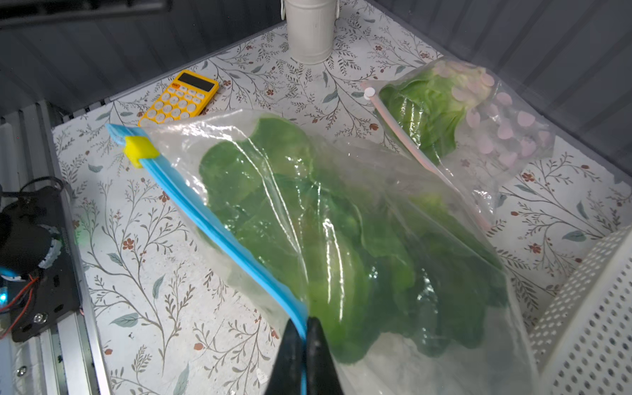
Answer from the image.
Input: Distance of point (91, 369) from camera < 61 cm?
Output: Yes.
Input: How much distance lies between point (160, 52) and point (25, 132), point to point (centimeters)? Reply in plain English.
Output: Approximately 27.7 cm.
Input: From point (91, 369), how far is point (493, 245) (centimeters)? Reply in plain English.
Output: Close to 51.2 cm.
